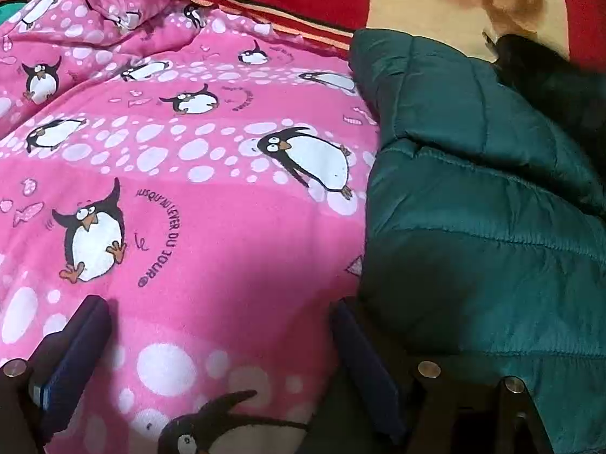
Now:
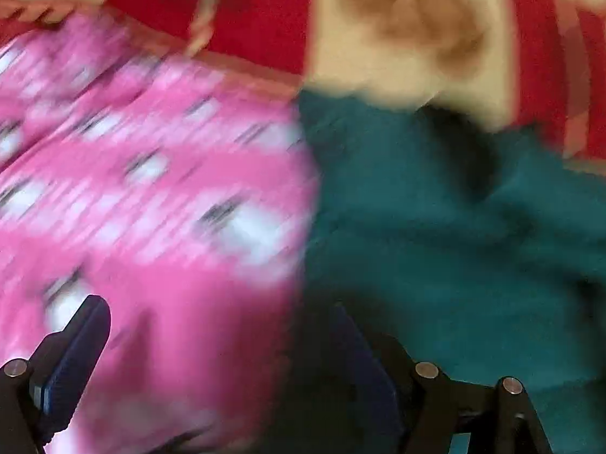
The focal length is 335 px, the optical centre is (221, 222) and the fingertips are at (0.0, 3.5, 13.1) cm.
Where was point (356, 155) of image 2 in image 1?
[422, 92]
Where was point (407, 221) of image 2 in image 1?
[493, 153]
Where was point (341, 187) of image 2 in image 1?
[411, 119]
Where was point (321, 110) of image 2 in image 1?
[380, 50]
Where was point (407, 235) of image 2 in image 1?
[491, 172]
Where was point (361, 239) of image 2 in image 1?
[440, 174]
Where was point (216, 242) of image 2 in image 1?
[272, 169]
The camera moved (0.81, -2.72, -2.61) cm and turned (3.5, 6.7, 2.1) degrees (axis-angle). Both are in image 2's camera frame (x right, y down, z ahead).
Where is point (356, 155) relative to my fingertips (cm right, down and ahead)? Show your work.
In image 1: (422, 92)
Lens distortion: too large to triangulate
Depth ~ 21.0 cm
Right of the camera ~ 9.2 cm
Down from the camera ~ -4.5 cm
From the fingertips = (right, down, depth) - fingertips = (9.2, -4.5, 21.0) - (0.0, 3.5, 13.1) = (9.2, -8.0, 7.9) cm
Between the fingers? no
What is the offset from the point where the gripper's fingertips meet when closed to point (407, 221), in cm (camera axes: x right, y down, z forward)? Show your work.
In image 1: (493, 153)
Lens distortion: too large to triangulate
Depth ~ 17.0 cm
Right of the camera ~ 10.7 cm
Down from the camera ~ -0.1 cm
From the fingertips = (right, down, depth) - fingertips = (10.7, -0.1, 17.0) - (0.0, 3.5, 13.1) = (10.7, -3.6, 3.9) cm
Between the fingers? no
